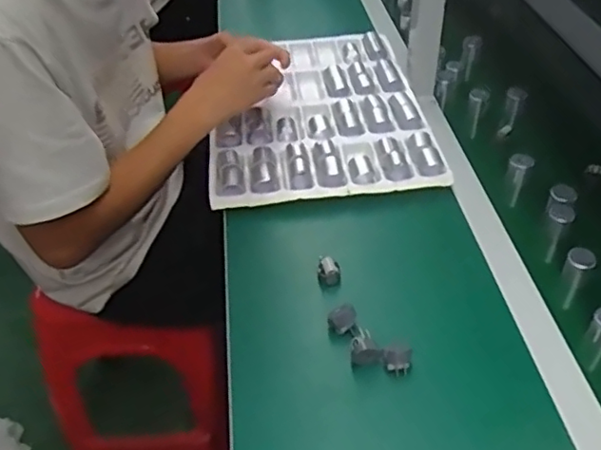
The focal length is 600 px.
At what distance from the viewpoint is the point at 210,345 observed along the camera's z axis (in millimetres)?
1051

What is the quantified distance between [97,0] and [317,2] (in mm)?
765

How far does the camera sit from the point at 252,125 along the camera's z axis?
0.856m

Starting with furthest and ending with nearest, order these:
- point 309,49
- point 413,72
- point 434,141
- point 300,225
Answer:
1. point 309,49
2. point 413,72
3. point 434,141
4. point 300,225

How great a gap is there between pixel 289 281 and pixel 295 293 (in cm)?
1.7

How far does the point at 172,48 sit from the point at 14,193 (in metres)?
0.358

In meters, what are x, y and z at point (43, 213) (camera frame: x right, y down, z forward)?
(-0.266, -0.012, 0.633)

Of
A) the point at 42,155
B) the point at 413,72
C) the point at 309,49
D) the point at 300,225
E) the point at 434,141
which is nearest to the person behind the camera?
the point at 42,155

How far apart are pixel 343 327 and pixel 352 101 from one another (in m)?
0.412

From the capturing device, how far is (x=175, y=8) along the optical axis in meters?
1.633

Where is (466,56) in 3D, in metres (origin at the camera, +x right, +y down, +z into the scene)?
(0.281, -0.286, 1.006)

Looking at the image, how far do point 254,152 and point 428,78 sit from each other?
1.039 ft

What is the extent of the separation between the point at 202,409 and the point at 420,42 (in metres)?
0.771

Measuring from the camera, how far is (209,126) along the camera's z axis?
0.756 metres

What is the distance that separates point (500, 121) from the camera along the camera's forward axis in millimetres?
857

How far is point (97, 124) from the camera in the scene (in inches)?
28.03

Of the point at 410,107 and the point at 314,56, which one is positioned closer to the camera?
the point at 410,107

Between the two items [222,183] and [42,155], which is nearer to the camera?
[42,155]

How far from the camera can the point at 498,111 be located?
34.42 inches

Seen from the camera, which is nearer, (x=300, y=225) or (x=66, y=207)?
(x=66, y=207)

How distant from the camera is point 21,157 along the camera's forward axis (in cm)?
61.6

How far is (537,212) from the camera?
785 mm

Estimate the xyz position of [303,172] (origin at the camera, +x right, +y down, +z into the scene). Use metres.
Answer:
(0.005, -0.068, 0.774)
